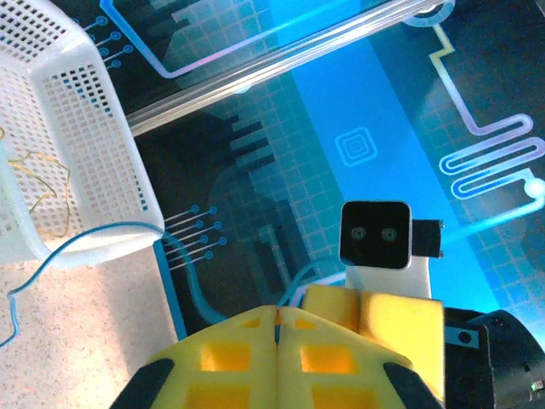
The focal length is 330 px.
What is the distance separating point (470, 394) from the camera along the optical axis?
0.151 meters

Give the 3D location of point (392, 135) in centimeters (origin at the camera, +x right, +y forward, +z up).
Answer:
(25.4, 70.3, 14.6)

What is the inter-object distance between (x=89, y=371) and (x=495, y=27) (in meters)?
0.961

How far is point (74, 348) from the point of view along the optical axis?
402 mm

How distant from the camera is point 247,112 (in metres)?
0.776

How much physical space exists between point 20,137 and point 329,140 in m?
0.547

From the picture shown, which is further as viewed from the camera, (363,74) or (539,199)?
(363,74)

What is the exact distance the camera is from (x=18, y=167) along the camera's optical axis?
41.4cm

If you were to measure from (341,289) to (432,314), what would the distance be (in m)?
0.033

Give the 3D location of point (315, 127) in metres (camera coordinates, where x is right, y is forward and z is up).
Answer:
(0.096, 0.739, 0.170)

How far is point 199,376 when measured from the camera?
0.059 metres

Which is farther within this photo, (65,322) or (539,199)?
(539,199)

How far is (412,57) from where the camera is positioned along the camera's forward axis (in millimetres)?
723

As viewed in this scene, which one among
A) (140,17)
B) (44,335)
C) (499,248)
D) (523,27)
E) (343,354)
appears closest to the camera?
(343,354)

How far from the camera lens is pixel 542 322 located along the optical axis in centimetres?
59.3

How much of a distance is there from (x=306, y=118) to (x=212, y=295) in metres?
0.439

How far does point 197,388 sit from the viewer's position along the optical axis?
0.058 metres

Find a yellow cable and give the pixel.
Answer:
[43, 183]
